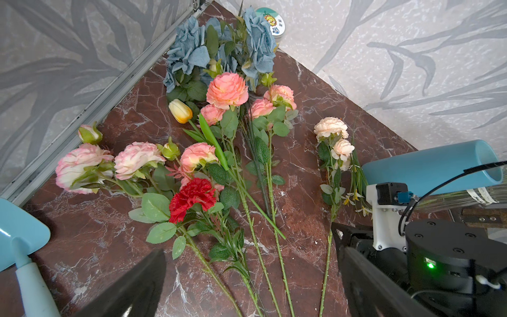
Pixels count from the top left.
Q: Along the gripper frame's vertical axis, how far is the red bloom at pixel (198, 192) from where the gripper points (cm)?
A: 6.5 cm down
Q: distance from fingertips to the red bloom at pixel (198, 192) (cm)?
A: 17.2 cm
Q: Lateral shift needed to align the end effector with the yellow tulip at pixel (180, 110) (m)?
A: 0.133 m to the left
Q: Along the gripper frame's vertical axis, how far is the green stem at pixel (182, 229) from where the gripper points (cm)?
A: 13.0 cm down
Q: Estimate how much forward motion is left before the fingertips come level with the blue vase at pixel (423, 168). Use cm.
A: 23.5 cm
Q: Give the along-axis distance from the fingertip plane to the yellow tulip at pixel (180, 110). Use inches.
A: 10.6 in
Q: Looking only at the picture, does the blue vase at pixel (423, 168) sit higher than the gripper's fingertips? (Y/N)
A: Y
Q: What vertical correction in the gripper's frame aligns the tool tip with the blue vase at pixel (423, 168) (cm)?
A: 8.5 cm down
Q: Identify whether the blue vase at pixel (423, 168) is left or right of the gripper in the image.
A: right
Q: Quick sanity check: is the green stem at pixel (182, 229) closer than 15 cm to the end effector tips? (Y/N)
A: N
